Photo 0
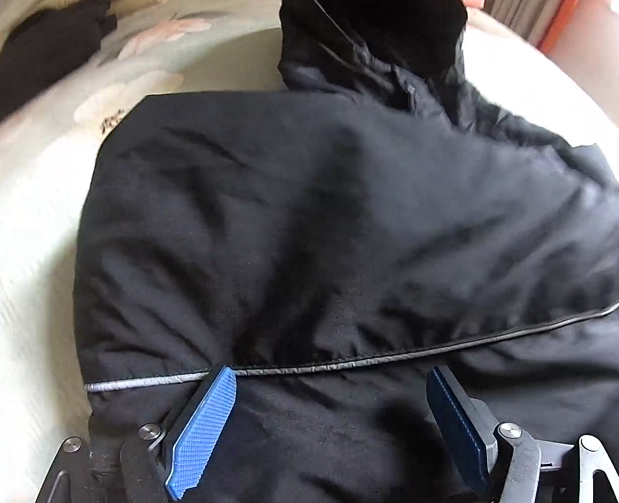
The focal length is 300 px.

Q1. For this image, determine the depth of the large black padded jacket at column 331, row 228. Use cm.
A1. about 13.2 cm

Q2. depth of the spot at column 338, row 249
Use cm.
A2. about 13.0 cm

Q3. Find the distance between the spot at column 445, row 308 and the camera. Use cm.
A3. about 12.7 cm

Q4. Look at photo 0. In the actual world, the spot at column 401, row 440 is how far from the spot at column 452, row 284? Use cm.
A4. about 7.4 cm

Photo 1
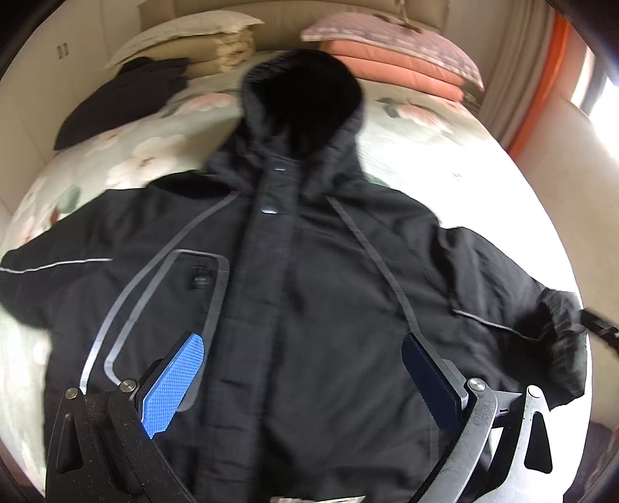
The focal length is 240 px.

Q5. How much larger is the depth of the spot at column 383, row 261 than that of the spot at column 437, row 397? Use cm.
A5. about 18.7 cm

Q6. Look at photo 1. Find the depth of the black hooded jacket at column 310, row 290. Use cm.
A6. about 24.5 cm

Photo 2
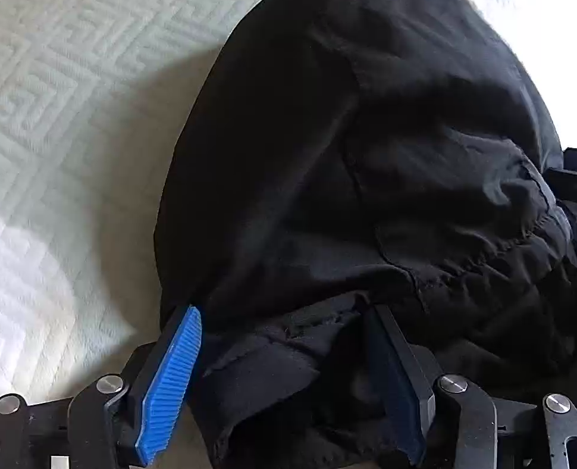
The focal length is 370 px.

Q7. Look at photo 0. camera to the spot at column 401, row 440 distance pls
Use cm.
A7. about 10.4 cm

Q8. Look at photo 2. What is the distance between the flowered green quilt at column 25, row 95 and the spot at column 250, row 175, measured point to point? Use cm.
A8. about 12.1 cm

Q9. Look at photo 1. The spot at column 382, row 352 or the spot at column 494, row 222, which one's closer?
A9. the spot at column 382, row 352

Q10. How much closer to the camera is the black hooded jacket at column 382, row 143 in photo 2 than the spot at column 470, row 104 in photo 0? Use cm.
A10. 12.9 cm

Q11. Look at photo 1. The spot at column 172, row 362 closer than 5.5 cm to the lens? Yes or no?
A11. no

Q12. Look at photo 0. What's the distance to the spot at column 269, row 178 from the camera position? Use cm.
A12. about 13.9 cm

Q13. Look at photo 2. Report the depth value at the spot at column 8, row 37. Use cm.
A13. about 13.1 cm

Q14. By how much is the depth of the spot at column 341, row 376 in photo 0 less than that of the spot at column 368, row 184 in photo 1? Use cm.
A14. 17.9 cm

